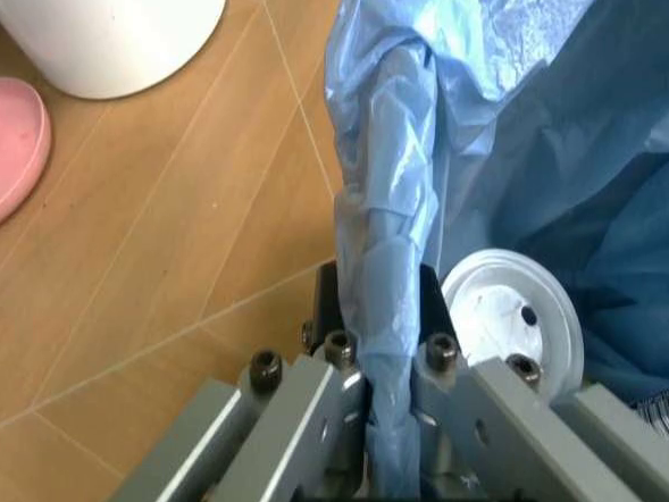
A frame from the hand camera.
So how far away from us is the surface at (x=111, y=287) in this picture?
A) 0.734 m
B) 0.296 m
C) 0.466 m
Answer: C)
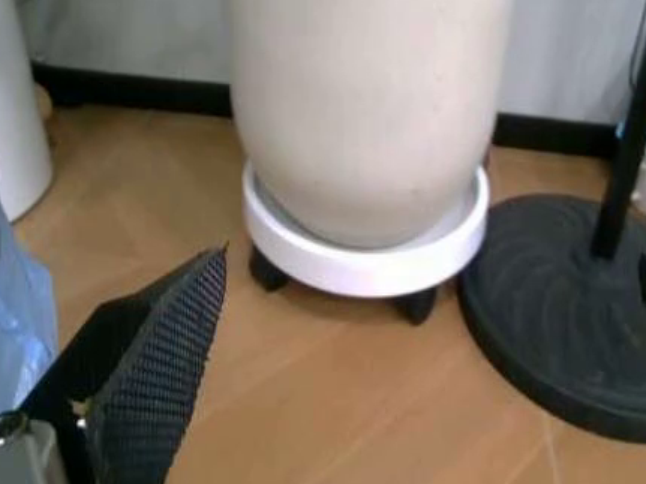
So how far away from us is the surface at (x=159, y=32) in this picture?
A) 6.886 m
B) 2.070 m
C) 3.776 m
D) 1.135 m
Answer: D)
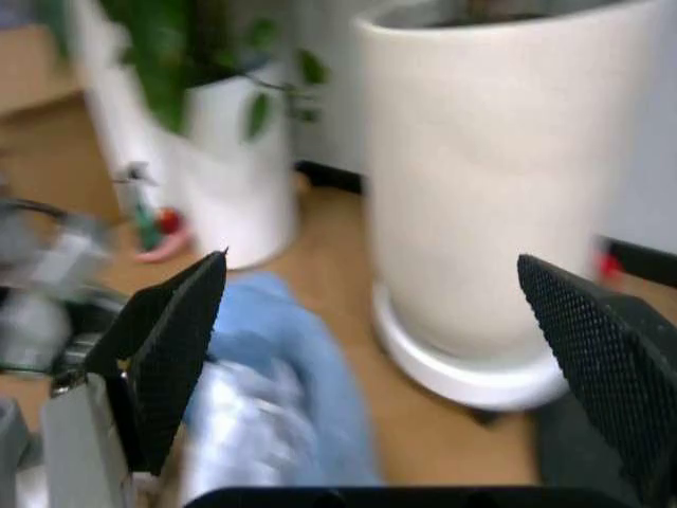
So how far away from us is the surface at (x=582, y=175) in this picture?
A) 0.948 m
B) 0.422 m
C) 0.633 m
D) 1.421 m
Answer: B)
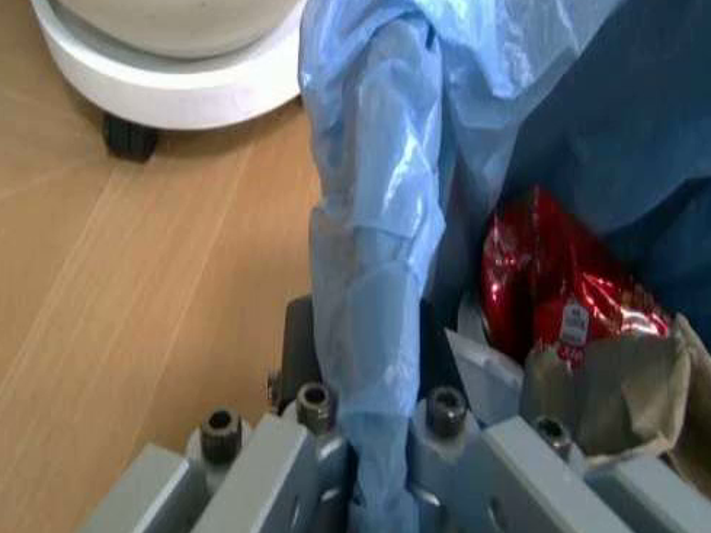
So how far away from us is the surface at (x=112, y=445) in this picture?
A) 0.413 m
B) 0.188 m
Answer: A)
